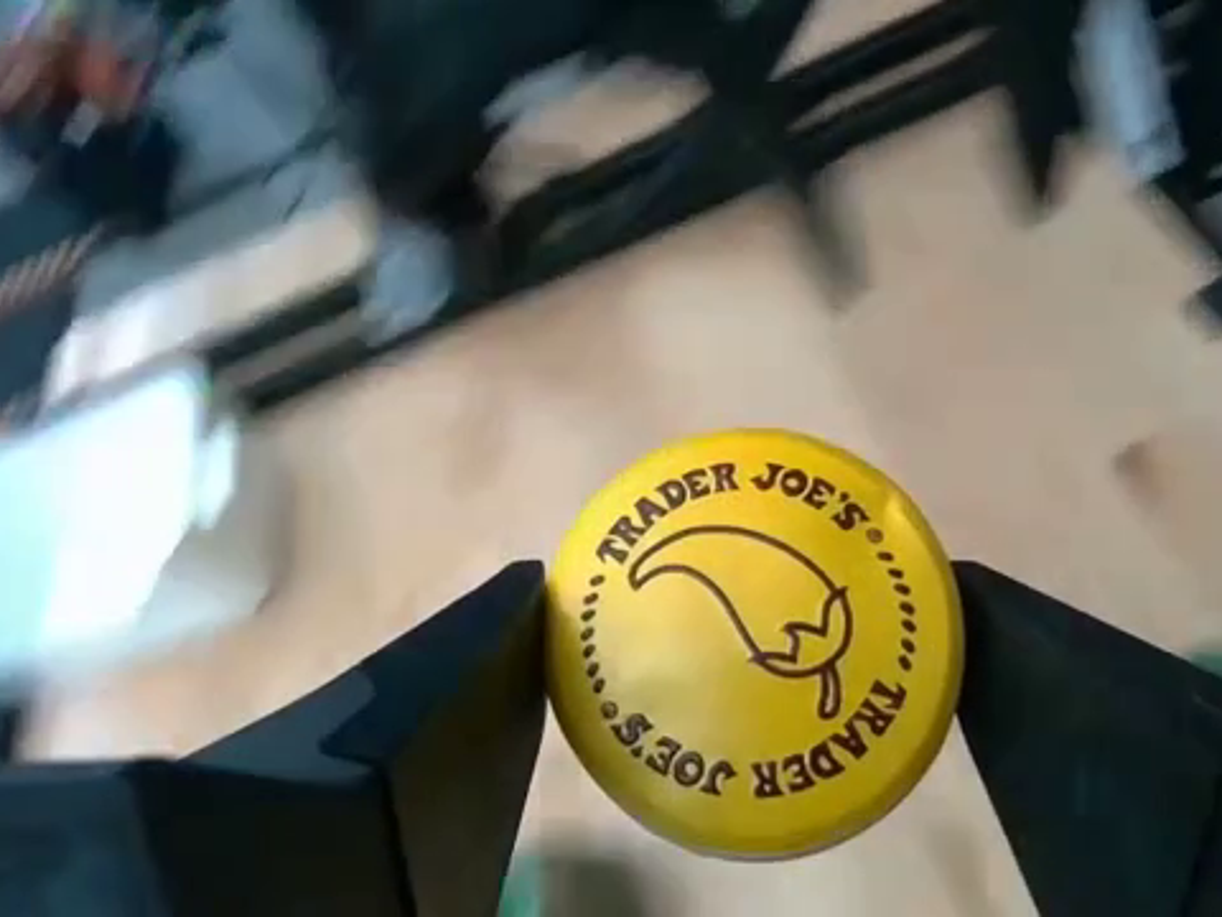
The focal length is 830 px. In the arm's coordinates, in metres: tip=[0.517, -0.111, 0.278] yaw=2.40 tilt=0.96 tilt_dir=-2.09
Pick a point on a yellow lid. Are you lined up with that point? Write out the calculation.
Yellow lid: at (752, 640)
Spot straight below the gripper: (744, 611)
Error right in the picture ~ 0.004 m
Error up in the picture ~ -0.010 m
Picture right, in the arm's axes = (cos(yaw), sin(yaw)) = (cos(2.40), sin(2.40)) = (-0.737, 0.675)
Picture up, in the arm's axes = (-sin(yaw), cos(yaw)) = (-0.675, -0.737)
Move = error right * picture right + error up * picture up = 0.004 * (-0.737, 0.675) + (-0.010) * (-0.675, -0.737) = (0.004, 0.010) m
New position = tip + move = (0.517, -0.111) + (0.004, 0.010) = (0.521, -0.101) m
Distance to move = sqrt(0.004**2 + 0.010**2) = 0.011 m
Lined up (within 0.02 m)? 0.011 < 0.02, so yes
